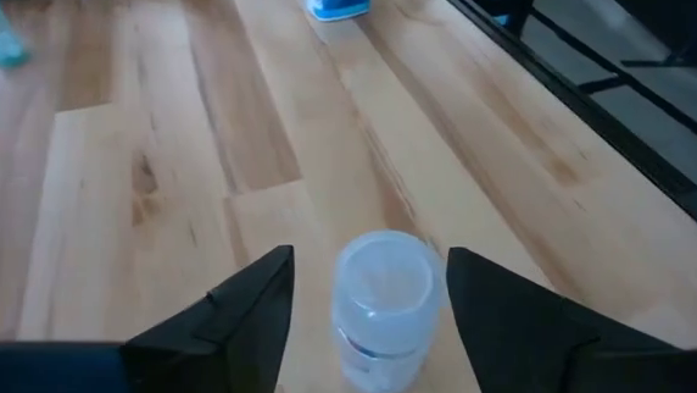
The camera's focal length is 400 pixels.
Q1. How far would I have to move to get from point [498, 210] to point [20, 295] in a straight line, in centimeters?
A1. 22.5 centimeters

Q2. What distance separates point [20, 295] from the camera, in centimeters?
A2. 16.6 centimeters

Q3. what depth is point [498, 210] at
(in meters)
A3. 0.204 meters

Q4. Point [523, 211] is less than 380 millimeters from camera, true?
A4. yes

